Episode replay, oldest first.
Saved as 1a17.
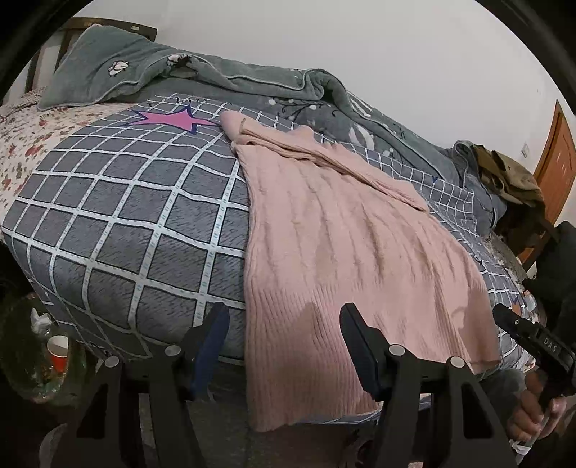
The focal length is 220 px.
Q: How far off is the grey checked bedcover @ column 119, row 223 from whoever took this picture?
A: Maybe 13 cm.
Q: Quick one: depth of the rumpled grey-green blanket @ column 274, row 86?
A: Estimated at 48 cm.
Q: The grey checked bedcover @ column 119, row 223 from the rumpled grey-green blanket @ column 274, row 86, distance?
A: About 55 cm apart.
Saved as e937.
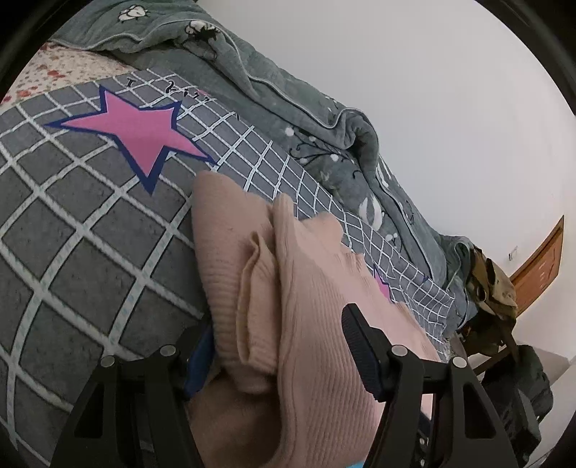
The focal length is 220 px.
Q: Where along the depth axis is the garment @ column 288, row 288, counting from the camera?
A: It's about 12 cm away.
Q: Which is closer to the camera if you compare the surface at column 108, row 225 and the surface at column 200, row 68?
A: The surface at column 108, row 225 is nearer the lens.
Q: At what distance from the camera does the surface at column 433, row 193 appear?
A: That's 82 cm.
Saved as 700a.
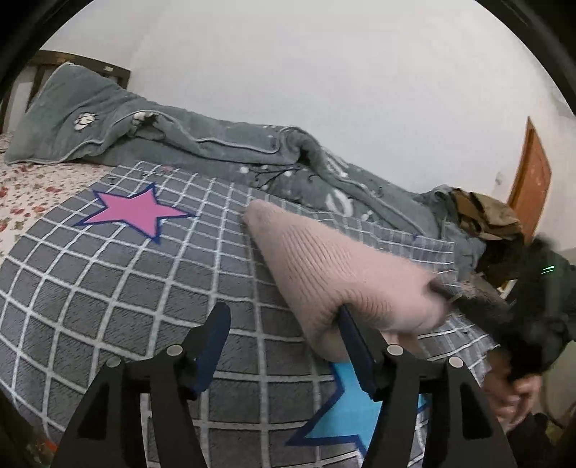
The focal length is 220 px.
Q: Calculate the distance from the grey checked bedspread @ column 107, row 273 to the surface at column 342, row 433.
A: That's roughly 25 cm.
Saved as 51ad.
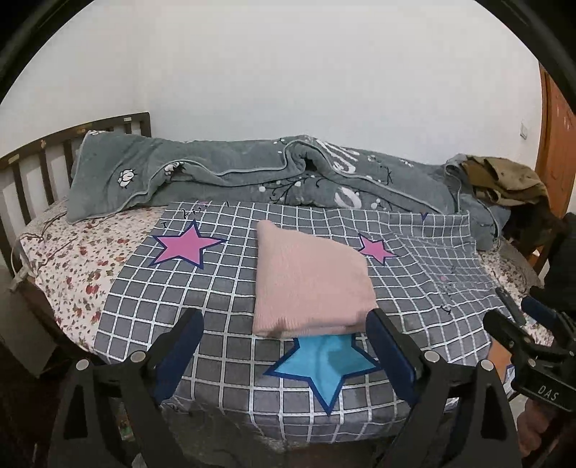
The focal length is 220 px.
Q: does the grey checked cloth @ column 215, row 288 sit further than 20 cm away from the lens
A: Yes.
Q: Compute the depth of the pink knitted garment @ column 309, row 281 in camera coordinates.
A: Looks like 35 cm.
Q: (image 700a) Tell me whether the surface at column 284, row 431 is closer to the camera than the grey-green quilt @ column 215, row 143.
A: Yes.
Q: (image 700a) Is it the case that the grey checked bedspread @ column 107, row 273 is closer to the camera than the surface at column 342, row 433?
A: No.
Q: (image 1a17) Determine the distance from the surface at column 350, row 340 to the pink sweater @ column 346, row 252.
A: roughly 9 cm
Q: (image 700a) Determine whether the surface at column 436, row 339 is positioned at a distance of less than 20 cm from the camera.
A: No.
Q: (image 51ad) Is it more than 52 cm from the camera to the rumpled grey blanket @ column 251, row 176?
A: Yes.
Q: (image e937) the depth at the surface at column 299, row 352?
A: 10 cm, roughly.
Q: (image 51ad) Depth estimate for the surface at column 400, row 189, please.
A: I'd say 66 cm.
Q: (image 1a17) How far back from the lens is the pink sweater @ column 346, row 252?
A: Around 17 cm.
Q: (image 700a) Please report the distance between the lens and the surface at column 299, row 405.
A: It's about 14 cm away.
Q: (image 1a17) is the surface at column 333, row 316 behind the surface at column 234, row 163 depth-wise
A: No.
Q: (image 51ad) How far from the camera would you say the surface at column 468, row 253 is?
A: It's about 57 cm away.
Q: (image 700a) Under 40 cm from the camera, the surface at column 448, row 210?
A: No.
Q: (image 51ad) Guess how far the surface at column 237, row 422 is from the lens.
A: It's roughly 25 cm from the lens.
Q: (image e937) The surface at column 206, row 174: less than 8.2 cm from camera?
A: No.
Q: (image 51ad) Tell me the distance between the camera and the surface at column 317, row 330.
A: It's about 31 cm away.
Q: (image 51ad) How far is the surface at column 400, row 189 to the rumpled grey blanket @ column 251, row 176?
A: My estimate is 50 cm.
